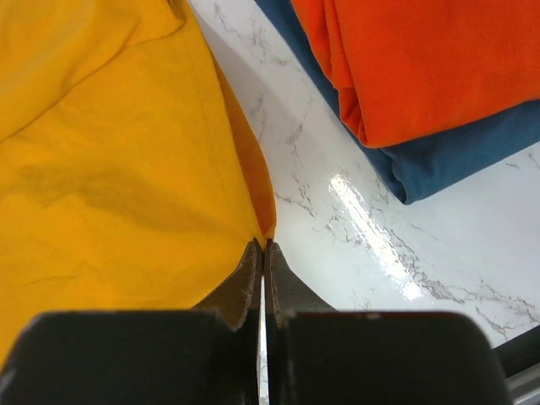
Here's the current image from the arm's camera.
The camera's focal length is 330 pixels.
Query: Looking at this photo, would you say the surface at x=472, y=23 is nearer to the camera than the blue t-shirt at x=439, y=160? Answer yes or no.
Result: Yes.
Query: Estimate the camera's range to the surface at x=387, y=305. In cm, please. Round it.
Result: 24 cm.
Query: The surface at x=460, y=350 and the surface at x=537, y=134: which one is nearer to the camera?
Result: The surface at x=460, y=350.
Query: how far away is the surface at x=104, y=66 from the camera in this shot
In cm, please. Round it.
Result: 24 cm.
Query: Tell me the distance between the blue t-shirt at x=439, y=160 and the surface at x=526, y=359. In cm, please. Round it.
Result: 16 cm.
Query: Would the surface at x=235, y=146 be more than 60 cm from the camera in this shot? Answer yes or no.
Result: No.
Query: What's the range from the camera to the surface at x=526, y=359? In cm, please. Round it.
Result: 23 cm.
